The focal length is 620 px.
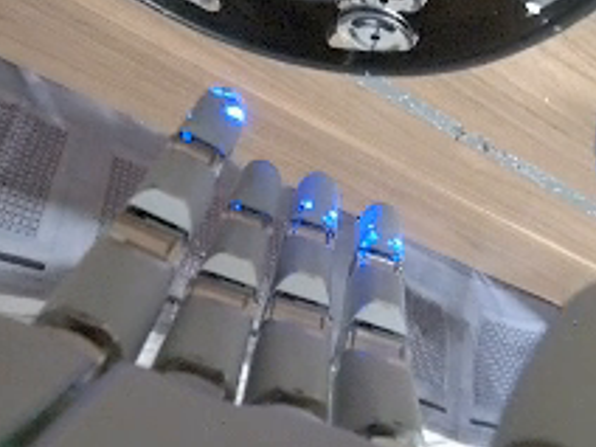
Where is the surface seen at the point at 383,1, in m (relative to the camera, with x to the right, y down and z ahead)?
(0.036, -0.083, 0.256)

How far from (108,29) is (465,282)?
0.493 m

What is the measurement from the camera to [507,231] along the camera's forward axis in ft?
1.898

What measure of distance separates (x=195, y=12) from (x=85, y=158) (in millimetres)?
296

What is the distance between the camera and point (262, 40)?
0.964 ft

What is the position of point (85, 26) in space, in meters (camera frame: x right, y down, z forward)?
(-0.141, -0.121, 0.442)

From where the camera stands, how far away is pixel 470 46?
0.247 metres

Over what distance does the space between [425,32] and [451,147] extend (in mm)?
197

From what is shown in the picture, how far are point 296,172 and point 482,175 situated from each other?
188mm

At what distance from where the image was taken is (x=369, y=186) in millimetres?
576

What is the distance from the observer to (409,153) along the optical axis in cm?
47.7

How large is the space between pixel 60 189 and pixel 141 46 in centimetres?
14.9

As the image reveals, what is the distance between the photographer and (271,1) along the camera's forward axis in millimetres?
289

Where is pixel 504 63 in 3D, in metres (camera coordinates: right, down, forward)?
(0.111, -0.078, 0.329)

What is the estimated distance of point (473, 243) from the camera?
647 millimetres

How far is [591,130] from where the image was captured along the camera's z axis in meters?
0.364

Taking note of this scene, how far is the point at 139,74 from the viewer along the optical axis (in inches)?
19.19
